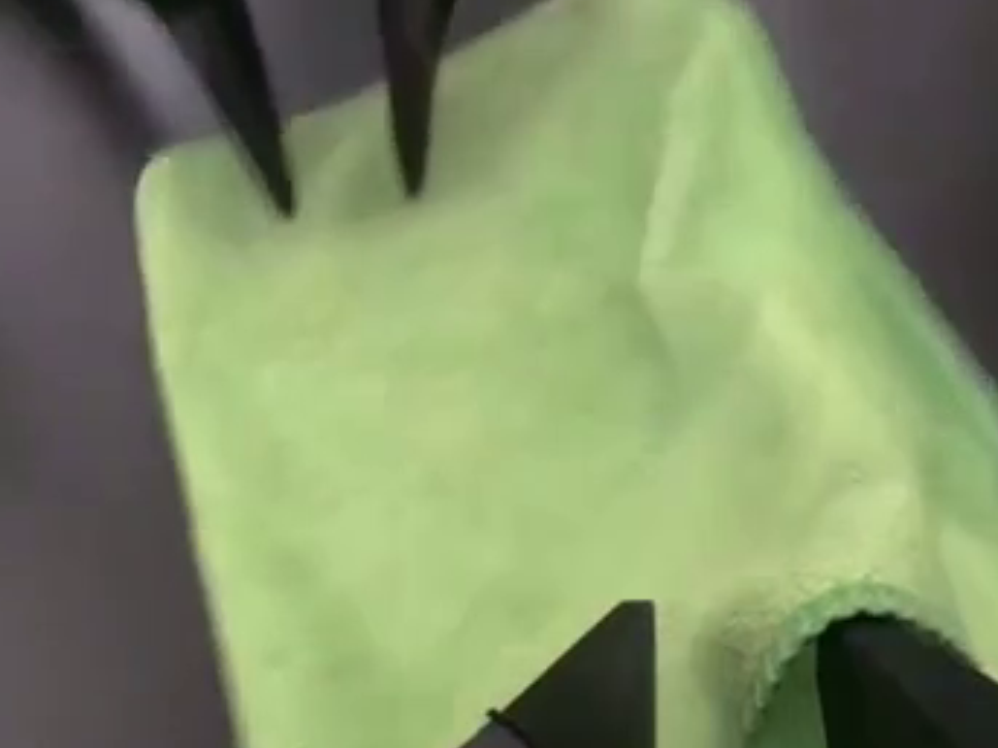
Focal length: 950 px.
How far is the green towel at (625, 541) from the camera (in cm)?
21.0
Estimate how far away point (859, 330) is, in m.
0.217
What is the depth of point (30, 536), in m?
0.252
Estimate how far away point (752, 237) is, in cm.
23.7
